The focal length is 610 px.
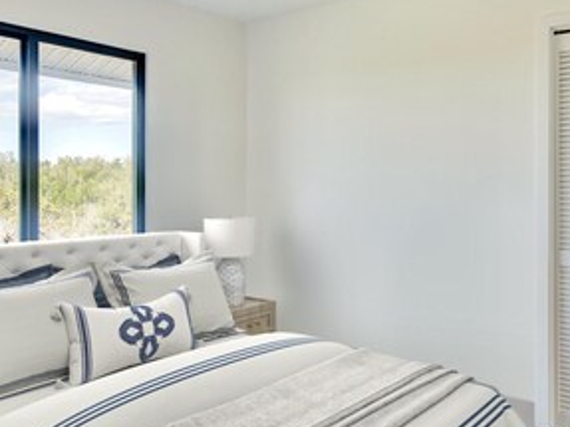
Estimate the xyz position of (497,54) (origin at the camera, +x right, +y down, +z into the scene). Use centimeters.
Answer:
(123, -92, 341)

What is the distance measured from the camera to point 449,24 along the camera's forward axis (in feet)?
11.8

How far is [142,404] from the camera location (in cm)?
214

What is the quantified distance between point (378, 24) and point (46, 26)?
78.8 inches

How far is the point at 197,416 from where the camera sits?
2.08 meters

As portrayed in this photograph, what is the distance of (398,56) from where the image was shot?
3.82 meters

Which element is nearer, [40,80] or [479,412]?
[479,412]

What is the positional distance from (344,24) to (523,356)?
2.39 m

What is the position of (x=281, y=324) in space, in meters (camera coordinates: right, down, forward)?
(-0.02, 0.81, 4.51)

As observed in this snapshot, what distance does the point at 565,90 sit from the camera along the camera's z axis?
324 centimetres

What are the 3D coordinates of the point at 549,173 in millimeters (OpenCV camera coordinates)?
(1434, -217, 3214)

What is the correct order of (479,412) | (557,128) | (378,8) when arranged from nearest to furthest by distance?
(479,412), (557,128), (378,8)

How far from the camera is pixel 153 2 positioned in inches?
158

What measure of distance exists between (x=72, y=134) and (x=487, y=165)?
96.6 inches

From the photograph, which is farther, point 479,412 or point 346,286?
point 346,286

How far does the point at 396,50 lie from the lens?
3.83 meters

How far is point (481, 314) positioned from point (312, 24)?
2.26m

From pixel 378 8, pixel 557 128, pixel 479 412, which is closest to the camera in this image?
pixel 479 412

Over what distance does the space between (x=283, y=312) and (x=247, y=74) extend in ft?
5.99

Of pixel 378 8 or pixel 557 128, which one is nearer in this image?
pixel 557 128

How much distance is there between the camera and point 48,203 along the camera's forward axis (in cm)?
353

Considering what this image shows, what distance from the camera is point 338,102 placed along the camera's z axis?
4.13 meters

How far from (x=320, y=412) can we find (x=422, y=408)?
15.0 inches
